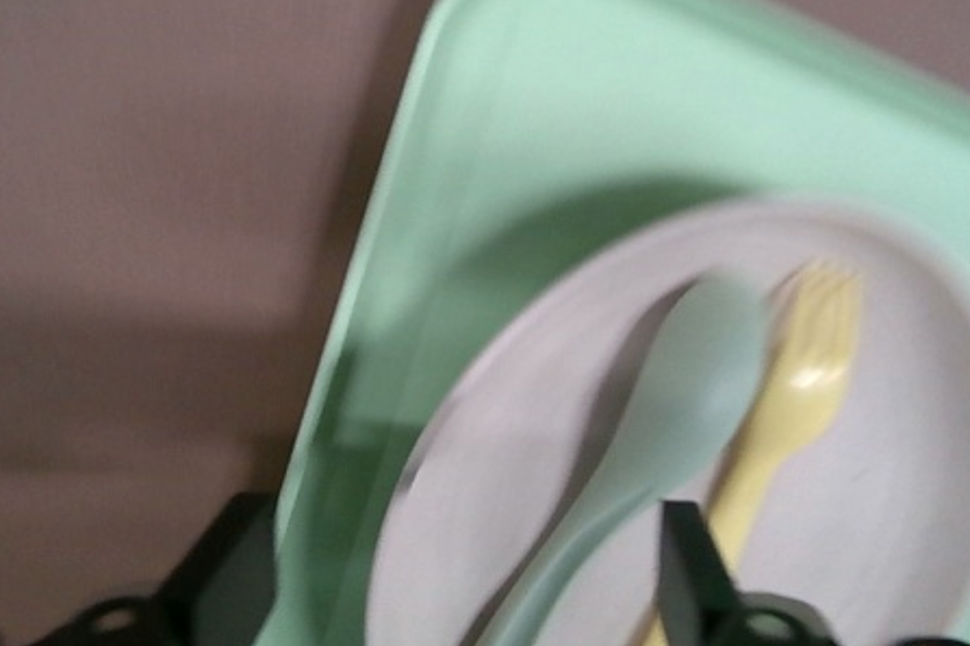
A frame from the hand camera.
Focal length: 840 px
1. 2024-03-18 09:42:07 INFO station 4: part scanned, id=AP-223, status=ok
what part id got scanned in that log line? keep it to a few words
part id AP-223
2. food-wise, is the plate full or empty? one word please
empty
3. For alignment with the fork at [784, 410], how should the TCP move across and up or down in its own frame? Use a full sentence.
The lateral and vertical move bringing the gripper in line with the fork at [784, 410] is 8.3cm to the right and 1.1cm up.
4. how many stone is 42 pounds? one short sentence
42 pounds is 3 stone.
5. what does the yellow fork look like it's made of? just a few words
shiny yellow plastic
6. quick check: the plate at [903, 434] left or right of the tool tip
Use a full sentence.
With the gripper as reference, the plate at [903, 434] sits to the right.
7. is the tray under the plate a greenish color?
yes, the tray is a light mint green.
